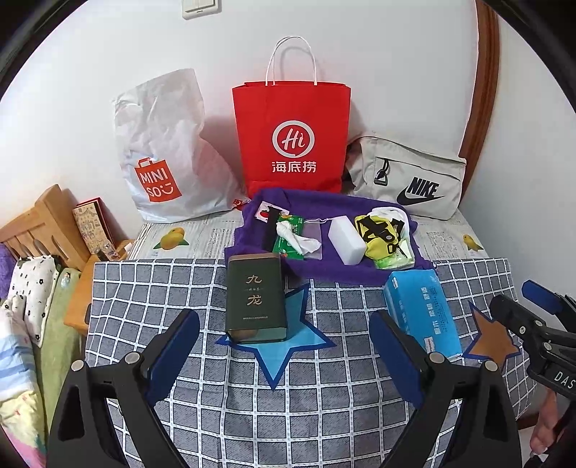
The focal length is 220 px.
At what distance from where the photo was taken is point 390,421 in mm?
211

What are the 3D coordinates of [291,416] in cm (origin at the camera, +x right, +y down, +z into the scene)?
(0.9, 21.5, 22.7)

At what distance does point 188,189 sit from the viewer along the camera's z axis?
0.395 m

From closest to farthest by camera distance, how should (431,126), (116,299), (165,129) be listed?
(165,129) → (116,299) → (431,126)

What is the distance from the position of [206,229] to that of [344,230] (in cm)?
28.6

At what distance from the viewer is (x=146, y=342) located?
28.7 centimetres

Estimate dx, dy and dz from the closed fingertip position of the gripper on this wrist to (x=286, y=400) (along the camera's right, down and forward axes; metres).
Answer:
(0.003, 0.162, 0.112)

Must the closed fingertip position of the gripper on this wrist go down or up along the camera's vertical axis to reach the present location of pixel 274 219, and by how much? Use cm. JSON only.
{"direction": "up", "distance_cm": 9.8}

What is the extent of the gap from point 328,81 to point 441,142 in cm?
41.5

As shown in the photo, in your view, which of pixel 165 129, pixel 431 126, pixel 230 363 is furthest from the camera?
pixel 431 126

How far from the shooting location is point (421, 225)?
46.6 cm

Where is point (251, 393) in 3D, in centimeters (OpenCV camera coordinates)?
(-4.4, 19.1, 24.8)

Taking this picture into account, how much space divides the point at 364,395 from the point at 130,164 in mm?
557

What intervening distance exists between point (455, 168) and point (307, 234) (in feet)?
1.467

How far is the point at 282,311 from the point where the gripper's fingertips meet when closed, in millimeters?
150

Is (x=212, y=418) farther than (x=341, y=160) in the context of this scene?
No

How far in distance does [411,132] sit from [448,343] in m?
0.571

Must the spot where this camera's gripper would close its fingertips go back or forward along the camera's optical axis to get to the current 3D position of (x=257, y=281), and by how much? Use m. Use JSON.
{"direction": "forward", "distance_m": 0.169}

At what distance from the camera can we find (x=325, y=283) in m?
0.365

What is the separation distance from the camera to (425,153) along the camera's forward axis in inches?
16.26

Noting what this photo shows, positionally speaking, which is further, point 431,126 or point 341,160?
point 431,126

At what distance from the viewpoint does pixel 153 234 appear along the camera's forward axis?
0.454m

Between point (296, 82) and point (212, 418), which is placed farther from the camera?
point (296, 82)

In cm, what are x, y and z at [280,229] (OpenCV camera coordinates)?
(-0.7, -3.8, 40.1)

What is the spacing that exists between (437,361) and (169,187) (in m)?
0.453

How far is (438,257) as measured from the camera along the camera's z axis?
0.405 meters

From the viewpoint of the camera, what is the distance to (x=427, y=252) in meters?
0.414
